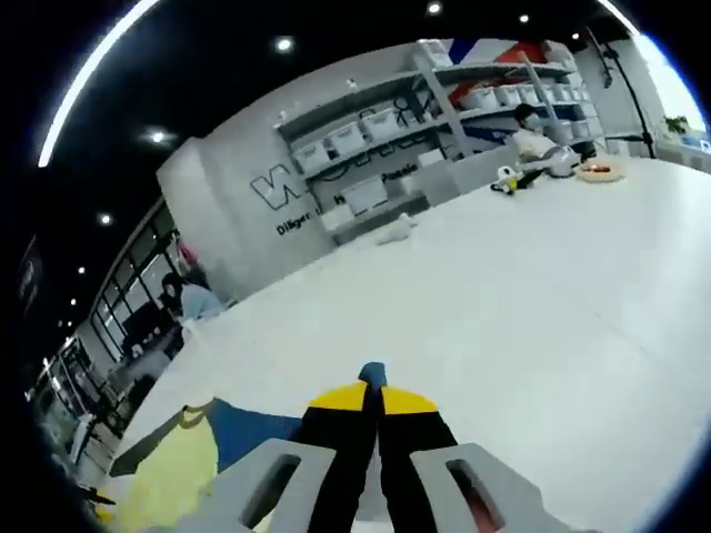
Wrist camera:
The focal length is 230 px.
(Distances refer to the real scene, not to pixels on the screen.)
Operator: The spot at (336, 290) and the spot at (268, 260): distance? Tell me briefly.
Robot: Somewhere around 2.28 m.
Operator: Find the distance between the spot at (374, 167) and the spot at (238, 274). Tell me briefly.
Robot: ~1.94 m
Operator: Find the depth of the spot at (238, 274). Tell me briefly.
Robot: Roughly 2.37 m from the viewpoint.
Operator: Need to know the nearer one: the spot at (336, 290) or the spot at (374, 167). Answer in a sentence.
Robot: It looks like the spot at (336, 290) is nearer.
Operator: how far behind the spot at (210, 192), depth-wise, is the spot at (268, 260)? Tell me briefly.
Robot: Roughly 0.55 m farther from the camera.
